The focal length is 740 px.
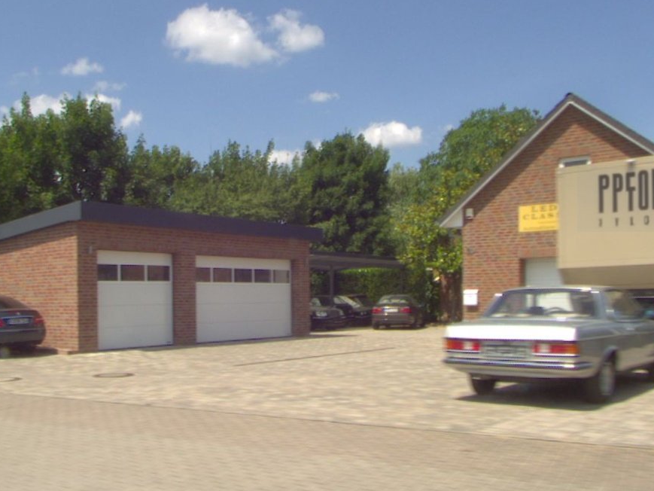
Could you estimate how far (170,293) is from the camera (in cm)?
1933

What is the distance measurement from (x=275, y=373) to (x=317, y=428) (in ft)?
18.1

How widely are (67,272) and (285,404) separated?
970cm

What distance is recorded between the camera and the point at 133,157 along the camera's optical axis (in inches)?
1166

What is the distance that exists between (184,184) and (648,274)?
27748 mm

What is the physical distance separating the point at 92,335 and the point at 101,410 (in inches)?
344

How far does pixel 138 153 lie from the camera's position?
29.5 meters

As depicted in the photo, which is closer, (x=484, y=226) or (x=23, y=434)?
(x=23, y=434)

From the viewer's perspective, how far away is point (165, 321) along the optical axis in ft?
62.9

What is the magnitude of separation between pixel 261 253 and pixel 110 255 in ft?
17.9

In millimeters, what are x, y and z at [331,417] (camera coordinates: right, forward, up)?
(36, 8054, -1809)

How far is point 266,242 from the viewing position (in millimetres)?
22191

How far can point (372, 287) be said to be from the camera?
121ft

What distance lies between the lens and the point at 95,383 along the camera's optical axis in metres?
11.2

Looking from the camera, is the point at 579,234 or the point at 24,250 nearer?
the point at 579,234

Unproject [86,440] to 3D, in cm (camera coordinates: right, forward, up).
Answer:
(-233, 683, -182)

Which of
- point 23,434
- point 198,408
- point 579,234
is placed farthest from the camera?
point 579,234

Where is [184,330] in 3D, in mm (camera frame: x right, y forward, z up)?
(-3808, 19248, -2166)

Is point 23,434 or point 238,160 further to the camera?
point 238,160

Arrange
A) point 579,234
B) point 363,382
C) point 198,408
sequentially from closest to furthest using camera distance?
point 198,408 → point 363,382 → point 579,234

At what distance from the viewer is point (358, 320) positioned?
1292 inches

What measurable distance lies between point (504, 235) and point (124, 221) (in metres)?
11.1

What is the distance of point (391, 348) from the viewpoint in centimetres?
2013
